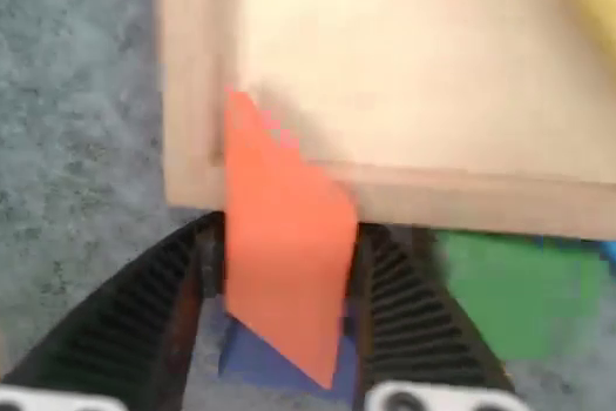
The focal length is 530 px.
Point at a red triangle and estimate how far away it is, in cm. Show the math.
Position in the image: (291, 223)
Opposite edges: (227, 240), (354, 240)
Size in the image = 354 - 227 = 127 px
Physical size ≈ 2.8 cm
Depth = focal length · physical size / size in the image = 530 · 2.8 / 127 = 11.7 cm
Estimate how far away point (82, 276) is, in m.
0.134
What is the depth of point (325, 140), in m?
0.119
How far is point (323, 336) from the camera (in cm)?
12.7
